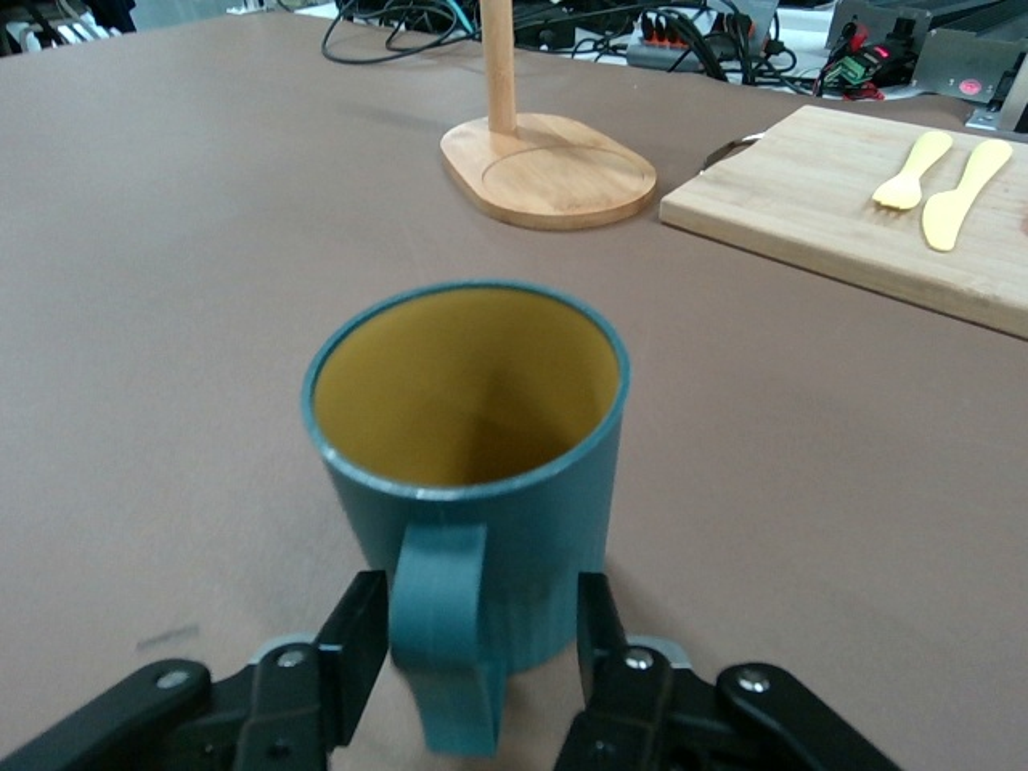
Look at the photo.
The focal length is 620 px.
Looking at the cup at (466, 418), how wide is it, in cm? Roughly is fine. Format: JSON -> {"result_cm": 7}
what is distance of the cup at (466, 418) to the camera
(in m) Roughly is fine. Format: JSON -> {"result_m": 0.21}
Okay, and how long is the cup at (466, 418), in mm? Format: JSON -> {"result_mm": 119}
